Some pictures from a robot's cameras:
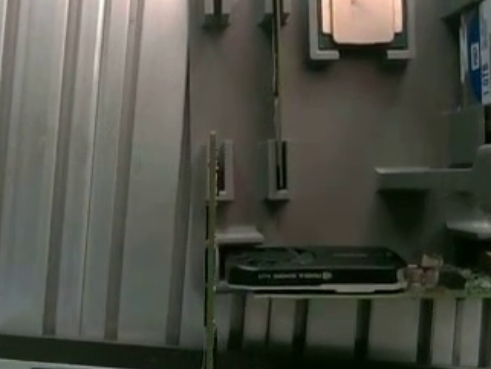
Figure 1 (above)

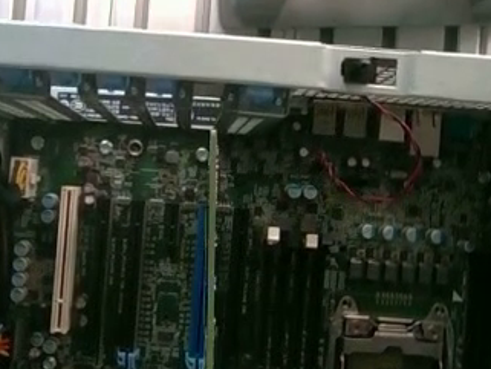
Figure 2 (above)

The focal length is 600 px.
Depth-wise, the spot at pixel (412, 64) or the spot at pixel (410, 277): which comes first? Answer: Looks like the spot at pixel (412, 64).
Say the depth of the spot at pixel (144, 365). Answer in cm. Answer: Its depth is about 36.0 cm.
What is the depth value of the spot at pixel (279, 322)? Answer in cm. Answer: It's about 36.7 cm away.
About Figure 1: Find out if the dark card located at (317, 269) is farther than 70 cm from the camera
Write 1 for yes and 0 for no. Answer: 0
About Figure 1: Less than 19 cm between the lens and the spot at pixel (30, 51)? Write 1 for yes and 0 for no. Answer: 0
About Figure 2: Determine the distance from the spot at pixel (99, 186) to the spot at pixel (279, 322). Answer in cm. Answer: It comes to 13.5 cm.
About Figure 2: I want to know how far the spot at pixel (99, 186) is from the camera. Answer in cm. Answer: 35.8 cm, roughly.
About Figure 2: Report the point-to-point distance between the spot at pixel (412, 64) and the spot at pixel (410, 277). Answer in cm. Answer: They're about 18.2 cm apart.
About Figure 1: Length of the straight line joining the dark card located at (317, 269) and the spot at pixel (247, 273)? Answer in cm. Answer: 3.5 cm or so.
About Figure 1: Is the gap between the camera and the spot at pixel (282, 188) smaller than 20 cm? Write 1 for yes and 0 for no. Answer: 0
